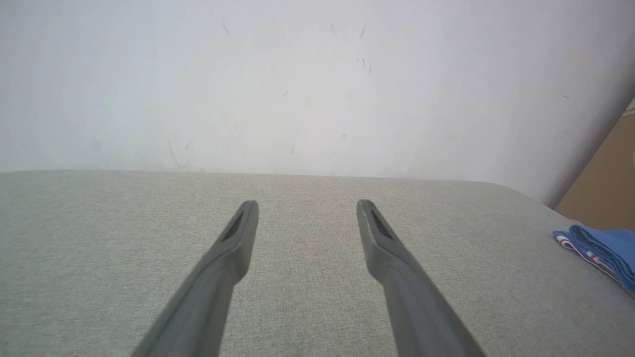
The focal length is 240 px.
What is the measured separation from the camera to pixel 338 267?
247mm

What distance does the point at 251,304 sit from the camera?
20.1 cm

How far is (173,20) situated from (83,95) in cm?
23.1

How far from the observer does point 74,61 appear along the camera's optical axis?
0.417m

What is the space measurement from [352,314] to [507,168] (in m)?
0.822

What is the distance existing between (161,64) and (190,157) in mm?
199

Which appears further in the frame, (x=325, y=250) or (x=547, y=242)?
(x=547, y=242)

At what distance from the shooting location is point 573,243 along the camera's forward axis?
1.099 ft

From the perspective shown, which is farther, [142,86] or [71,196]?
[142,86]

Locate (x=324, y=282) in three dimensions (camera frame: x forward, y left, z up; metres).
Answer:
(0.229, -0.008, -0.104)

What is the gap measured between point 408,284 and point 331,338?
0.160m

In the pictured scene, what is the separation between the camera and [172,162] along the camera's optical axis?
0.552 metres

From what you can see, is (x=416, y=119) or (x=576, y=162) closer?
(x=416, y=119)

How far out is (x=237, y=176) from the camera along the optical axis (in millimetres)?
402

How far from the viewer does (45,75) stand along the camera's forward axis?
41.8cm

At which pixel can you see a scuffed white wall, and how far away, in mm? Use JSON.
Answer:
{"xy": [297, 89], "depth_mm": 520}

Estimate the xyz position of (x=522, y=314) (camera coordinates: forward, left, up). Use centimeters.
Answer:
(22.7, -20.1, -13.8)

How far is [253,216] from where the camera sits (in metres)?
0.093
